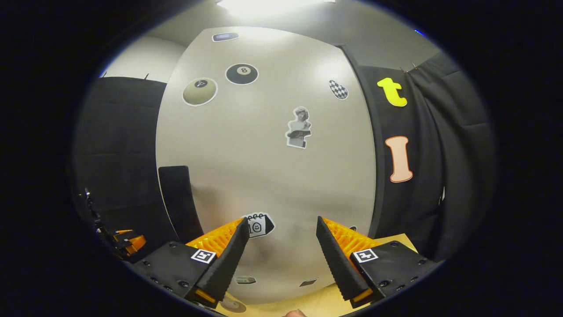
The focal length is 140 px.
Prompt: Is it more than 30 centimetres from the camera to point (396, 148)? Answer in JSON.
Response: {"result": true}

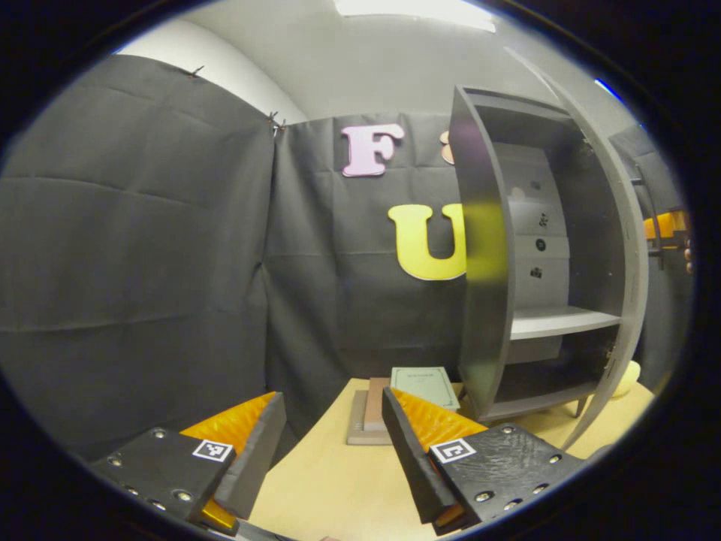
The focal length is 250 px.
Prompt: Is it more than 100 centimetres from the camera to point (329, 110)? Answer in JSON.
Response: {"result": true}

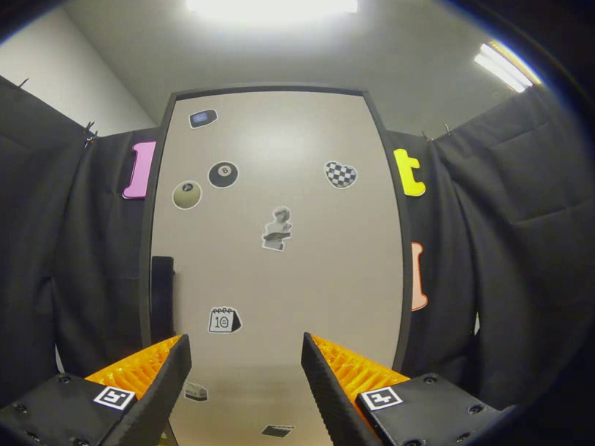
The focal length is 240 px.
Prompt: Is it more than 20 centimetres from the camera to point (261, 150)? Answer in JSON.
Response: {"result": true}

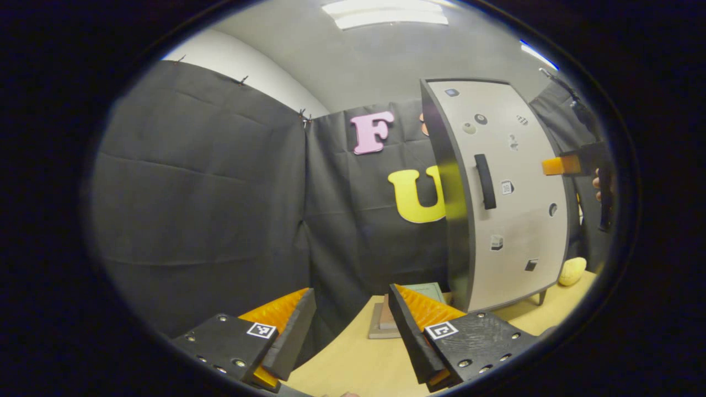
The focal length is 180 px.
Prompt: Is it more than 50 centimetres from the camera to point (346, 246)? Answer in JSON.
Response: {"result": true}

